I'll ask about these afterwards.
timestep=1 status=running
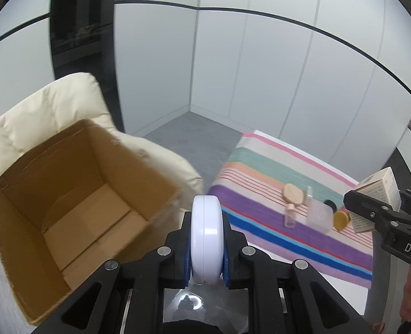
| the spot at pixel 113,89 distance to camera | 0.88 metres |
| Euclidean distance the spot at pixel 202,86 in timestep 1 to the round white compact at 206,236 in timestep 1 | 1.56 metres |
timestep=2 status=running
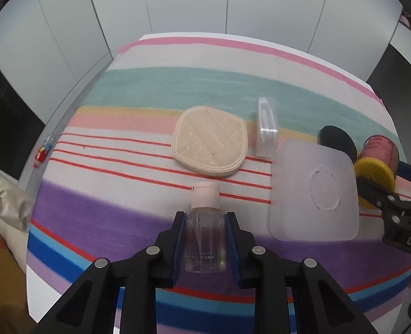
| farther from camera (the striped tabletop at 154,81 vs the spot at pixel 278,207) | the striped tabletop at 154,81 |
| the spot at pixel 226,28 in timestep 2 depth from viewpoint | 0.73 metres |
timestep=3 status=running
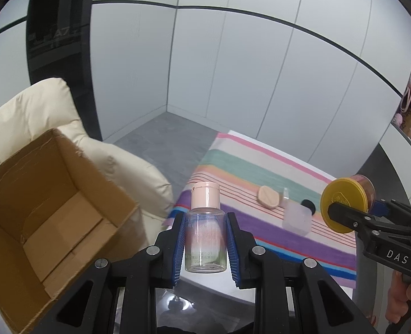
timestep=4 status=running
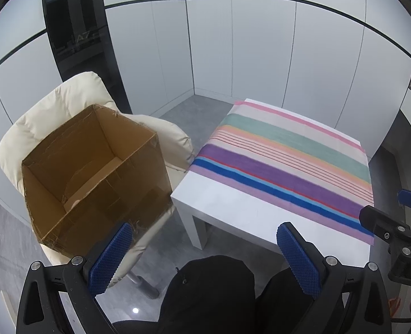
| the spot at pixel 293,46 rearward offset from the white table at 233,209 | 0.49 metres |
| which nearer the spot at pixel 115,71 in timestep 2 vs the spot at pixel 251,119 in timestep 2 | the spot at pixel 251,119 in timestep 2 |
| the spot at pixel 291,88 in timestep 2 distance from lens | 0.19 metres |
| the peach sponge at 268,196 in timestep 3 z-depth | 0.43 metres |
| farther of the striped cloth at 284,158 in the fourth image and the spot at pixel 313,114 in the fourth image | the spot at pixel 313,114 in the fourth image |
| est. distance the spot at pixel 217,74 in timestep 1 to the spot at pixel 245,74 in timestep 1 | 0.24 metres |
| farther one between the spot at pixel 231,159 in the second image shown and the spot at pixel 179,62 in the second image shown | the spot at pixel 179,62 in the second image shown |
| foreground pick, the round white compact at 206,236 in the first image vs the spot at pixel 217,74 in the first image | the round white compact at 206,236 in the first image |
